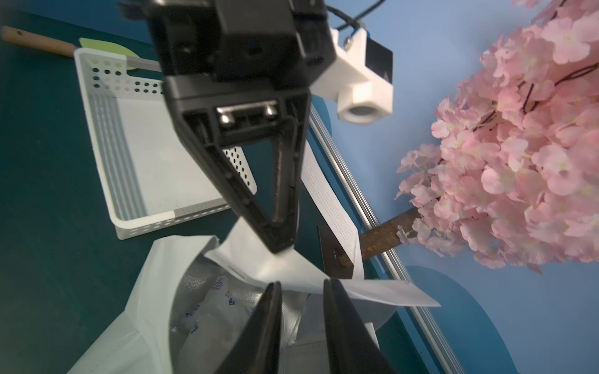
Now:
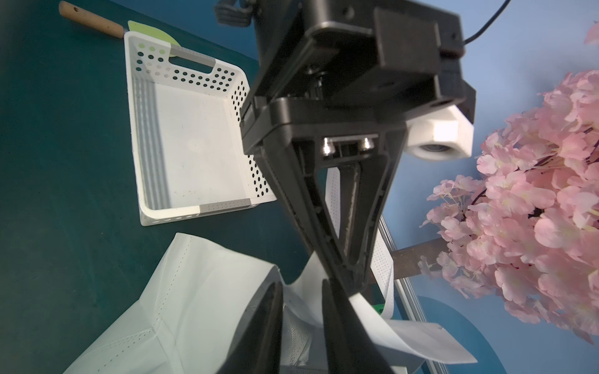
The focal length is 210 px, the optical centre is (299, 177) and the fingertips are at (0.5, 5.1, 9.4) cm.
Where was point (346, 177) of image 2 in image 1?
[273, 148]
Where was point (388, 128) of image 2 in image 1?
[286, 93]
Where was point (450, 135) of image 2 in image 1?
[365, 95]
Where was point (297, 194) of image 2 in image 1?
[205, 164]
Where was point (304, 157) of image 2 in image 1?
[206, 129]
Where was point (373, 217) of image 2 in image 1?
[294, 178]
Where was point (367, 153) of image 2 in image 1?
[274, 120]
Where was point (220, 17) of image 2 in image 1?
[123, 13]
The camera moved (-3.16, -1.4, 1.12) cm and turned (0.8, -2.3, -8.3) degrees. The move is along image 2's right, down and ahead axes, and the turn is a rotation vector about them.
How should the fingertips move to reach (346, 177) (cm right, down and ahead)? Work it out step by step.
Same point in image 1: (273, 148)
Lens distortion: small
With the camera's turn undone = (273, 148) rotated by (-0.8, 2.3, 8.3) degrees = (286, 148)
Shift in x = 286 - 346 = -60 px
Pixels from centre = 286 - 299 = -13 px
Depth = (focal length * move right - pixels from centre * move ahead) / shift = (210 * (-3.16) - (-13) * 1.12) / (-60) = (-663.6 - (-14.56)) / (-60) = -649.04 / (-60) = 10.8 cm
Right of the camera = (x - centre x) * depth / focal length = (346 - 299) * 10.8 / 210 = 2.4 cm
Down from the camera = (y - centre y) * depth / focal length = (177 - 177) * 10.8 / 210 = 0.0 cm
From the fingertips = (right, down, depth) - fingertips = (2.4, 0.0, 10.8) - (0.5, 5.1, 9.4) = (1.9, -5.1, 1.4) cm
Between the fingers? no
